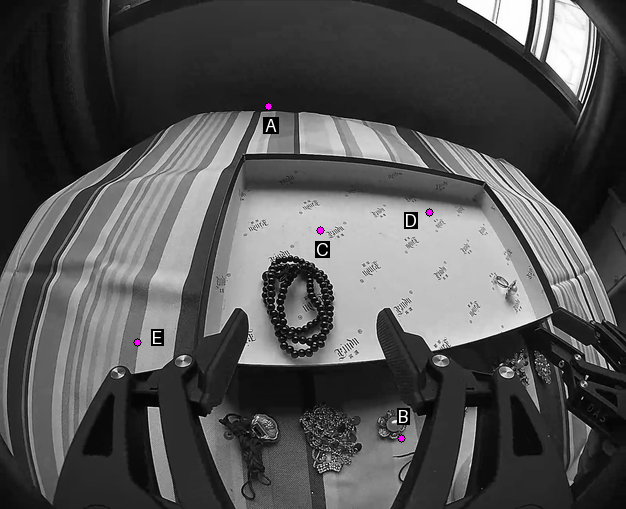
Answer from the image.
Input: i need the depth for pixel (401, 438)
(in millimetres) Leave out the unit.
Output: 119
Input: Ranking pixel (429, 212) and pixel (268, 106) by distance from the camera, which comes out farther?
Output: pixel (268, 106)
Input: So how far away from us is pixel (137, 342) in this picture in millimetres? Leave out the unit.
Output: 139
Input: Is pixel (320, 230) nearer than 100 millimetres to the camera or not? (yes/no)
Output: no
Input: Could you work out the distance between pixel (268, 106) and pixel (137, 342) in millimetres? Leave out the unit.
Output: 714
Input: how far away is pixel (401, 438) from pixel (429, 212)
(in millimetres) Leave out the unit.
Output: 239
